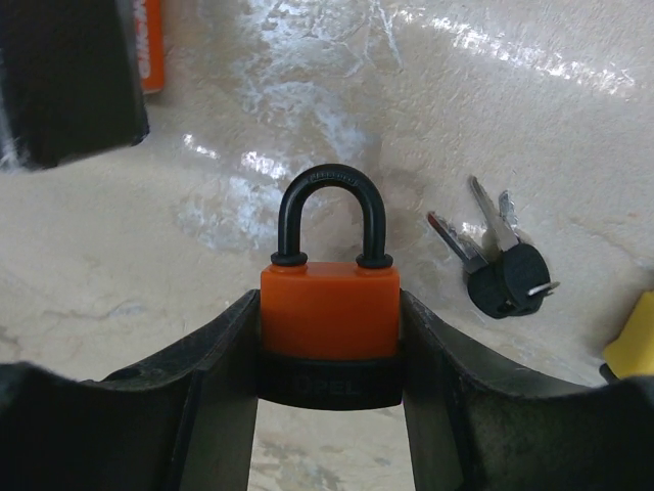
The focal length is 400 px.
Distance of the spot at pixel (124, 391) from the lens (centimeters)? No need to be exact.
5

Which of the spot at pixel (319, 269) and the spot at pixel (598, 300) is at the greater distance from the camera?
spot at pixel (598, 300)

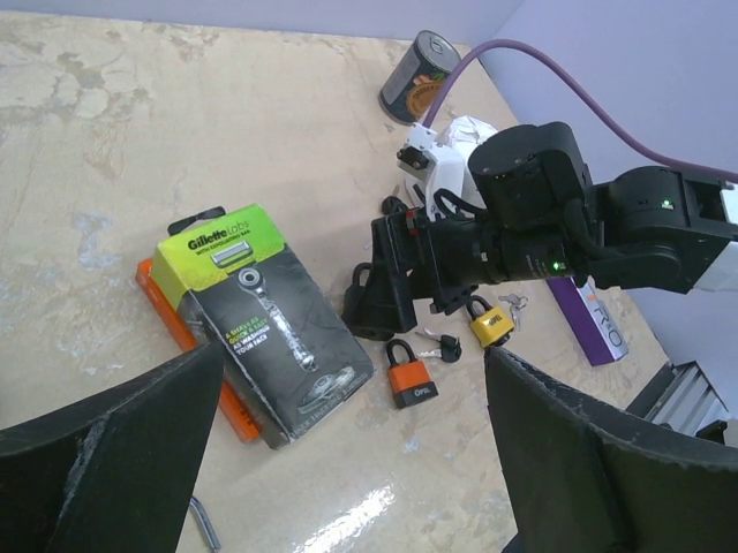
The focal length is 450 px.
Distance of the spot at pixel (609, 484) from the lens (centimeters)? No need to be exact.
7

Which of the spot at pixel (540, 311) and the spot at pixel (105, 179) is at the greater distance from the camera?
spot at pixel (540, 311)

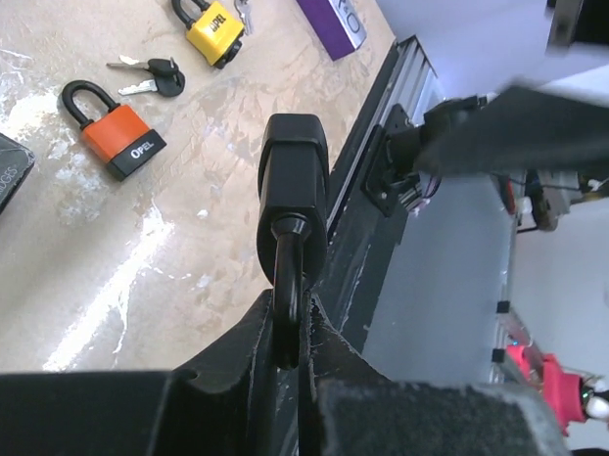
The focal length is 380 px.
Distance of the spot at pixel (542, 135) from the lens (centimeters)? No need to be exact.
15

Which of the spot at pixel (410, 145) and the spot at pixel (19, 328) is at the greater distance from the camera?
spot at pixel (410, 145)

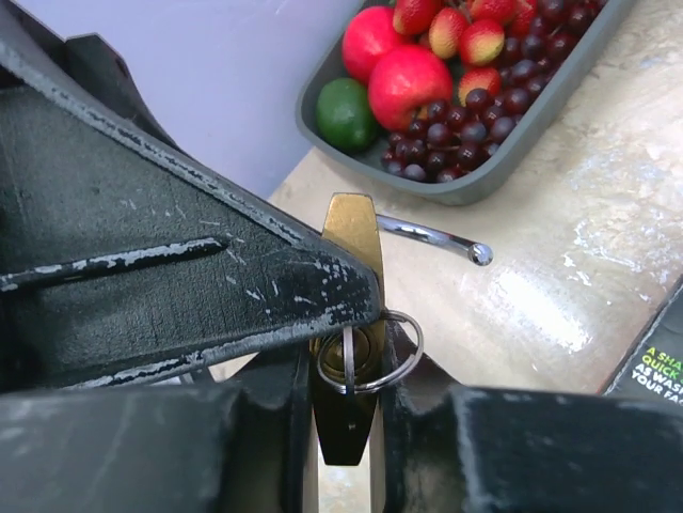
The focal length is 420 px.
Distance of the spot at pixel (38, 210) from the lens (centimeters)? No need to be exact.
8

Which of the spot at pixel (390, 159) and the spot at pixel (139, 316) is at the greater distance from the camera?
spot at pixel (390, 159)

